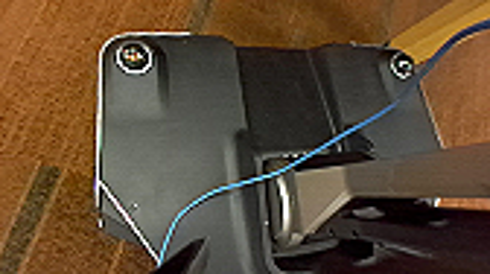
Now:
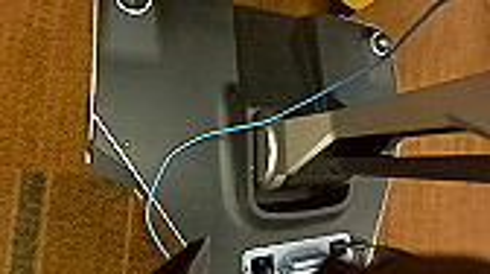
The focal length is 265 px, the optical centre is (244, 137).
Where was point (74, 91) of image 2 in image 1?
hidden
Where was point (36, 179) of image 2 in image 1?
[50, 173]
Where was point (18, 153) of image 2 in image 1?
[44, 146]
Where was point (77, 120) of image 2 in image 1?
hidden
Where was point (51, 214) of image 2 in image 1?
[52, 211]
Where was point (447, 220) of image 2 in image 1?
out of view
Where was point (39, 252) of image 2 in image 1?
[30, 246]
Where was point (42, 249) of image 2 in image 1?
[33, 244]
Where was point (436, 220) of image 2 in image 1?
out of view
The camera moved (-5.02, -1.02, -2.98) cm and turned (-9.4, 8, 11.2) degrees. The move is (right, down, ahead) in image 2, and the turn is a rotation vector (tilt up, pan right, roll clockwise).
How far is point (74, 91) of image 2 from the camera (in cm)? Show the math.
Match in image 1: hidden, so can't triangulate
Depth by eye ≈ 62.3 cm
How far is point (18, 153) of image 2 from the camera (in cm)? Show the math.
Match in image 1: (44, 146)
Lens distortion: small
With the camera's turn undone = (44, 146) rotated by (9.4, -8, -11.2) degrees = (-18, 149)
Disparity in x = -18 - 18 = -36 px
Pixels from centre = -18 - 244 = -262 px
Depth = (focal length × move right - pixels from centre × move ahead) / disparity = (265 × (-5.02) - (-262) × (-2.98)) / (-36) = (-1330.3 - 780.76) / (-36) = -2111.06 / (-36) = 58.6 cm
